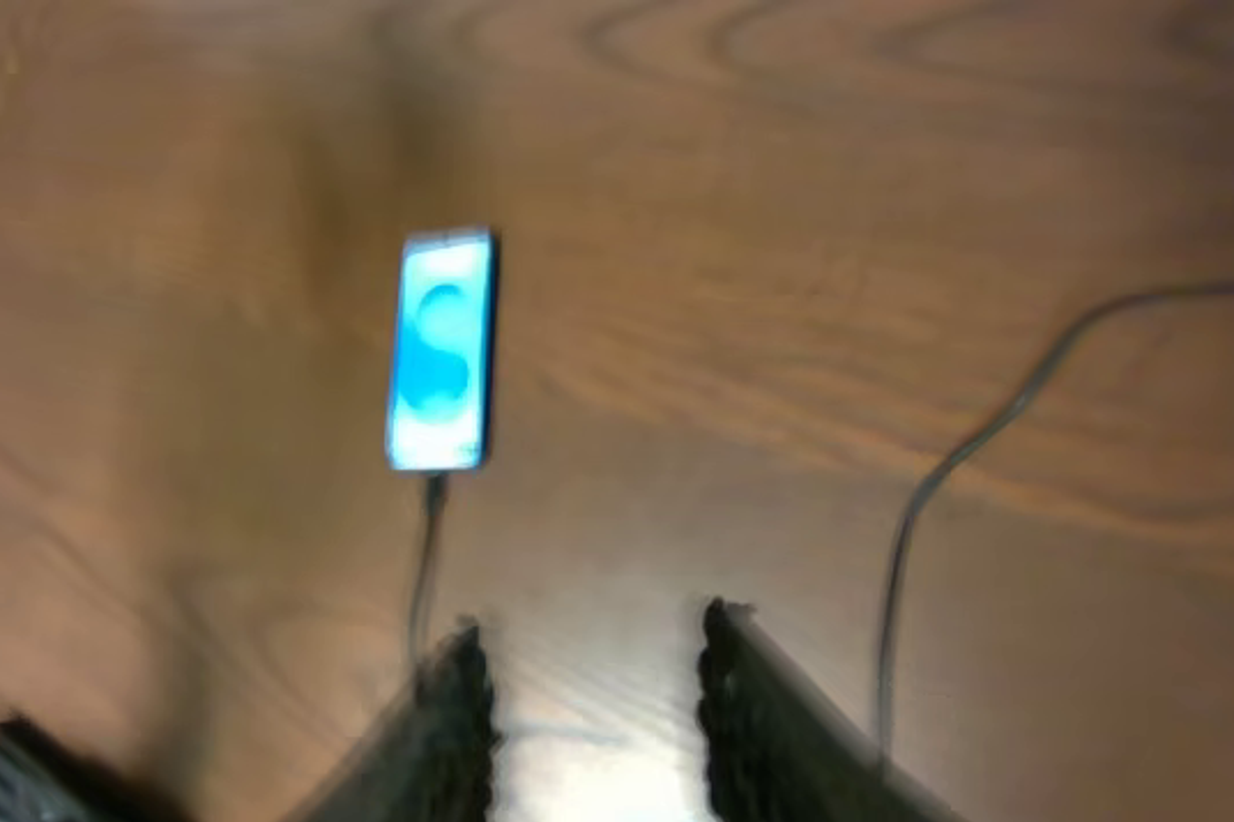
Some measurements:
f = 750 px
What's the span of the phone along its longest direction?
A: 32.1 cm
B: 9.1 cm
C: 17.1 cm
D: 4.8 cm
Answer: C
